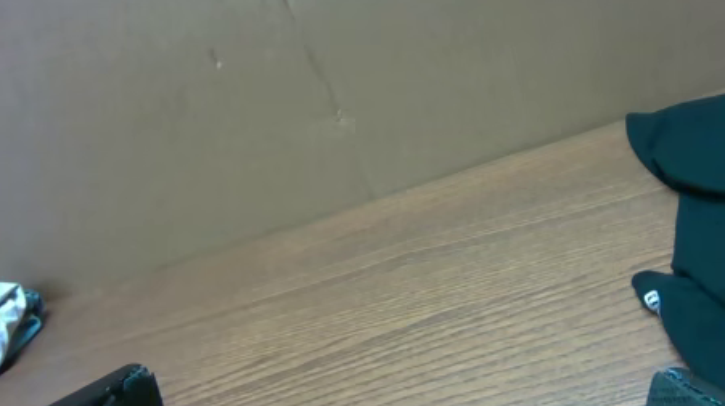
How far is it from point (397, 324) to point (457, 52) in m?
0.30

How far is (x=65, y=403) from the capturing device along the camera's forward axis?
0.08 metres

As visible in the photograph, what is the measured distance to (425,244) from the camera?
0.51 metres

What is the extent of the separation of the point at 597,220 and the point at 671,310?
132 millimetres

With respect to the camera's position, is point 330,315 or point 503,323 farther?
point 330,315

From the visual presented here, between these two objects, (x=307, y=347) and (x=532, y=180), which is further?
(x=532, y=180)

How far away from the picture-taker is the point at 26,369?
0.62 metres

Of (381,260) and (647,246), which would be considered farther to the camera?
(381,260)

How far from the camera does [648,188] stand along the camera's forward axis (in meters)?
0.44

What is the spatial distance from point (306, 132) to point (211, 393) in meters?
0.31

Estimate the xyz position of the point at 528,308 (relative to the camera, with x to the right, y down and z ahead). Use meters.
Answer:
(0.121, 0.077, 0.371)

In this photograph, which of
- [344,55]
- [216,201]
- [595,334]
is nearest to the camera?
[595,334]

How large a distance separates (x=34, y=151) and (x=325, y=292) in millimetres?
426

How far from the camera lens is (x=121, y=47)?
0.58m

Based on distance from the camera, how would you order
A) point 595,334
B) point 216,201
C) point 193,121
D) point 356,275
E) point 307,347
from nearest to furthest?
point 595,334 → point 307,347 → point 356,275 → point 193,121 → point 216,201

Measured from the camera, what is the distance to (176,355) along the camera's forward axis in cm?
51.5

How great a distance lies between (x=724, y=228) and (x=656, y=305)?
0.09 meters

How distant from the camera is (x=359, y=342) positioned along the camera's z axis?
418 mm

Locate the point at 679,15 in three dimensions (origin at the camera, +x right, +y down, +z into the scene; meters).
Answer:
(0.330, -0.196, 0.517)

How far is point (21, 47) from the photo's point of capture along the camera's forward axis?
59.5cm

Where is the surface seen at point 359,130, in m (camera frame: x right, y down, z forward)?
(-0.002, -0.084, 0.613)

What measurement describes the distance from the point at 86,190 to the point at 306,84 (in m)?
0.33

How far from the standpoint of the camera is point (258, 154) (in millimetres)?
641
